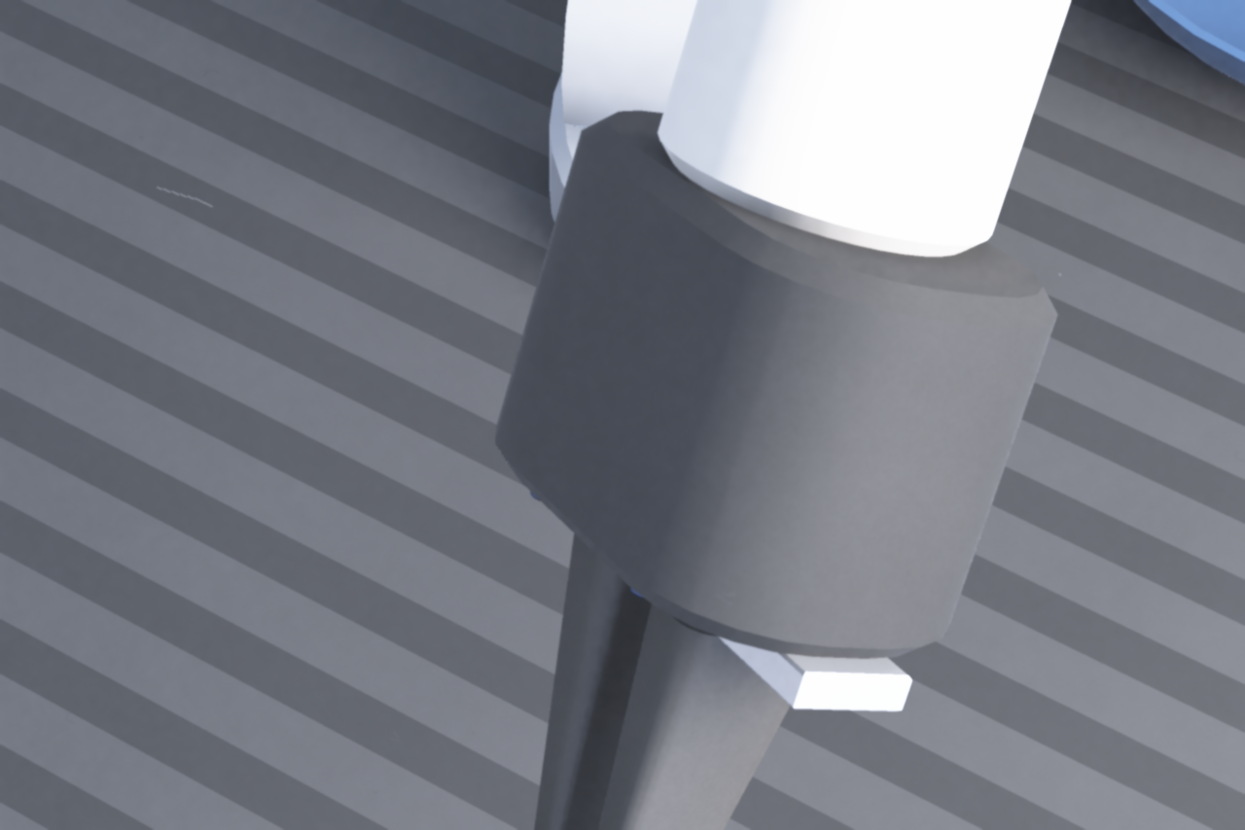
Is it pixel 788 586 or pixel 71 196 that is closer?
pixel 788 586

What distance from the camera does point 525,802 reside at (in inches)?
27.85

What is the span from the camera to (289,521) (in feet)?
2.465

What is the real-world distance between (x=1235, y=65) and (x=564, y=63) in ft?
0.656

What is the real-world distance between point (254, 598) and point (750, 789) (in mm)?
138

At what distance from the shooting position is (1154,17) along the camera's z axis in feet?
2.638

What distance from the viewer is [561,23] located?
851mm

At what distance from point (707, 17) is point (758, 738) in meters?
0.114

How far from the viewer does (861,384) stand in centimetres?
39.9

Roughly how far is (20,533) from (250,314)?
9.1 cm

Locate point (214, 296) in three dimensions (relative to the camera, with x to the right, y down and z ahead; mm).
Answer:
(-114, -33, 791)

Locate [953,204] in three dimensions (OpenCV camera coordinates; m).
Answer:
(0.048, -0.031, 0.413)

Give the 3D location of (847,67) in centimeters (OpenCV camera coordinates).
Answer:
(3.2, -4.9, 40.1)

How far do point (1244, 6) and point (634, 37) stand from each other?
0.241 metres

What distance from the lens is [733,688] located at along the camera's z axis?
1.442 feet

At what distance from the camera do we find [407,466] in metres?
0.762

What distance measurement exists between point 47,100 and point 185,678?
19.9 centimetres

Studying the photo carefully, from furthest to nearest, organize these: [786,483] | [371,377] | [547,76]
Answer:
[547,76] > [371,377] > [786,483]

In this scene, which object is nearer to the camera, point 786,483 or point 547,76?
point 786,483

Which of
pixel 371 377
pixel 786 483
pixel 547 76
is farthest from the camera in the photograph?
pixel 547 76

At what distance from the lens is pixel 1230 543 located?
756mm

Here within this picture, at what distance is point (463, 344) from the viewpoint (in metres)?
0.785
